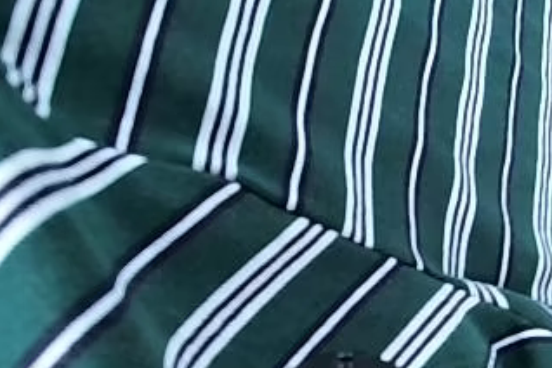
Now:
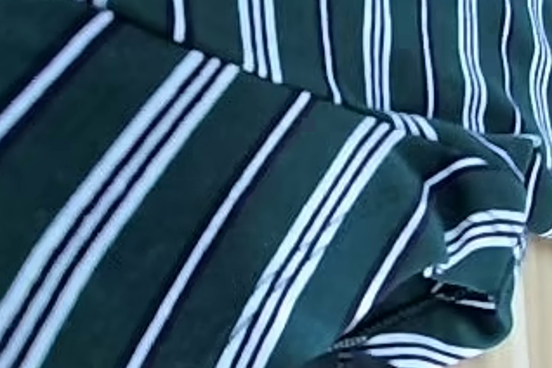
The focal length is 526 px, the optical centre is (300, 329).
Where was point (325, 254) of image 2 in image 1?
out of view
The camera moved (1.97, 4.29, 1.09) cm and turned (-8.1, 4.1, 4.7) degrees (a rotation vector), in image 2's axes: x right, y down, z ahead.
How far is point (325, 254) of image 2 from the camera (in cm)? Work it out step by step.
Match in image 1: out of view, so can't triangulate
Depth ≈ 11.2 cm
